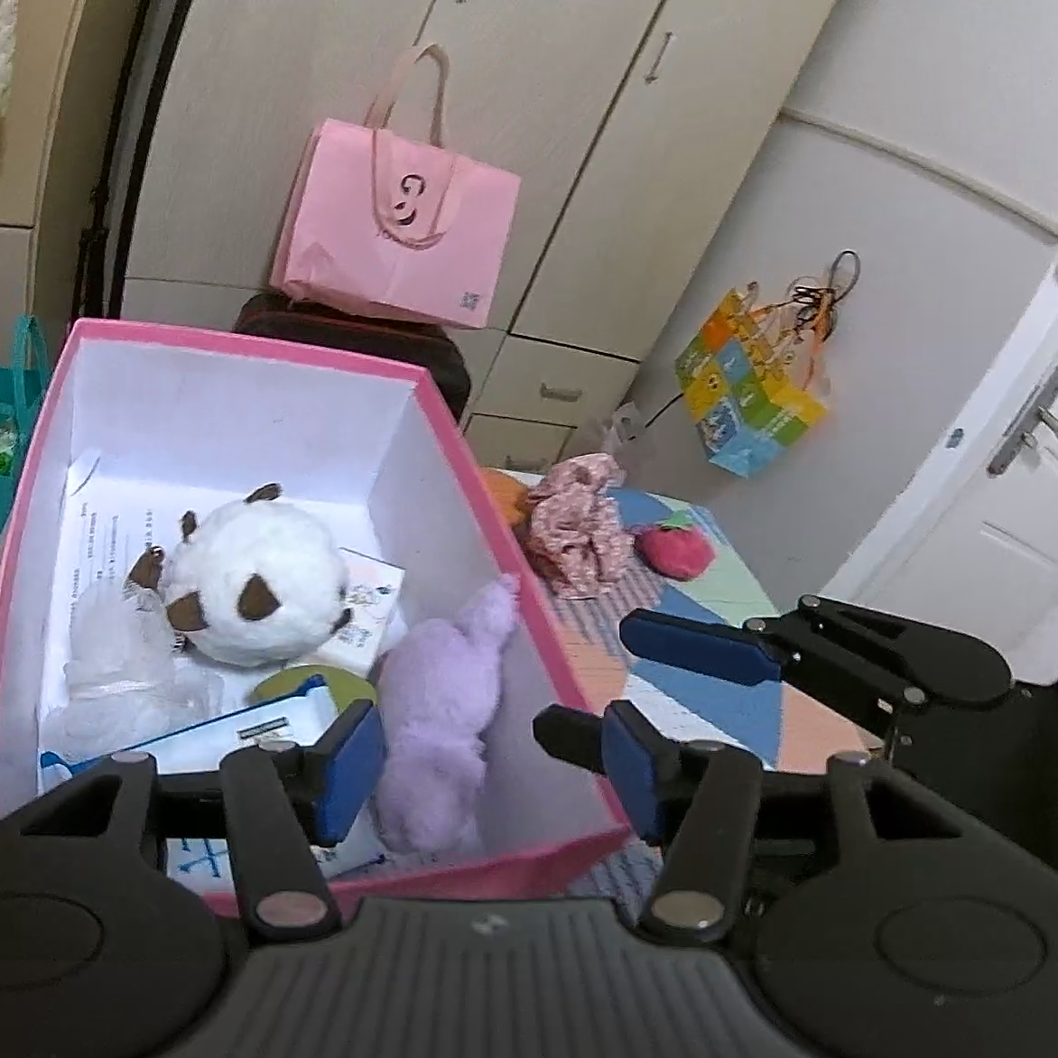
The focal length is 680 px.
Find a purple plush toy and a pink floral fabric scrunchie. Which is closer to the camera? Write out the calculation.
Purple plush toy: pixel (440, 712), depth ≈ 27.0 cm
Pink floral fabric scrunchie: pixel (582, 524), depth ≈ 46.4 cm
Compare the depths: 27.0 < 46.4
Closer to the camera: purple plush toy
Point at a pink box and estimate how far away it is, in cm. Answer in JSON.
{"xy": [189, 336], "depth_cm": 31.6}
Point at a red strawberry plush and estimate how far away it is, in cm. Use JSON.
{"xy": [675, 549], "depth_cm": 51.4}
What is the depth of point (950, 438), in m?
0.78
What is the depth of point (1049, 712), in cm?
15.2
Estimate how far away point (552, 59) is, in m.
0.83
